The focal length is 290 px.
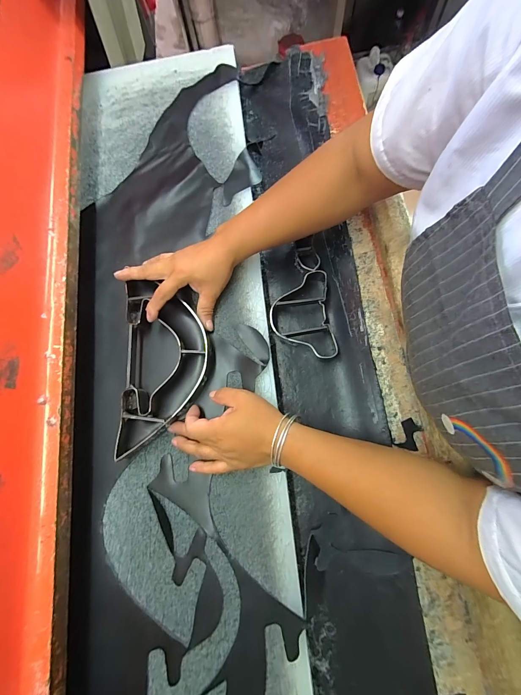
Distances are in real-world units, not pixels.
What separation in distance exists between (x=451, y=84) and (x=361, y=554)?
489mm

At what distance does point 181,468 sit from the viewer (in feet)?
1.28

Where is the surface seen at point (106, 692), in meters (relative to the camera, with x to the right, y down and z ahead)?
(-0.170, 0.382, 0.322)

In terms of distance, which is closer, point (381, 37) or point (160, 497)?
point (160, 497)

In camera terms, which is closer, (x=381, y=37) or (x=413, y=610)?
(x=413, y=610)

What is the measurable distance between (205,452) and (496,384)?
30.5 cm

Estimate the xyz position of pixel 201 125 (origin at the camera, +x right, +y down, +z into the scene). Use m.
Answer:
(-0.103, -0.390, 0.510)

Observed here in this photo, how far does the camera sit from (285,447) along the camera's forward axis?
0.33 m

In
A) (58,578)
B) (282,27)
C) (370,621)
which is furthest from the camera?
(282,27)

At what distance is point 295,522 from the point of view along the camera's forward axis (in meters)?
0.40

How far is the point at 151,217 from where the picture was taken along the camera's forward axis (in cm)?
47.5

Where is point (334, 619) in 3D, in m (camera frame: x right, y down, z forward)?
(0.093, 0.341, 0.366)

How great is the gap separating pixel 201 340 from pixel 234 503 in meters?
0.22

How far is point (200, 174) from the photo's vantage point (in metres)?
0.48

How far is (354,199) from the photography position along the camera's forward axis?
0.37 meters

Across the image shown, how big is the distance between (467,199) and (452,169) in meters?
0.04

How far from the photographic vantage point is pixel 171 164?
0.49m

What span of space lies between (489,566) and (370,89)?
203.2 centimetres

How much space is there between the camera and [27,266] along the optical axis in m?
0.36

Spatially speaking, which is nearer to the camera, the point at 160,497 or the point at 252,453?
the point at 252,453

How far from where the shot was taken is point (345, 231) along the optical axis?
45.2cm

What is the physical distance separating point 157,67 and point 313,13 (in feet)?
5.08

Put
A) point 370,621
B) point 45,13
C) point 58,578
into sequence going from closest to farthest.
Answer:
point 58,578 < point 370,621 < point 45,13
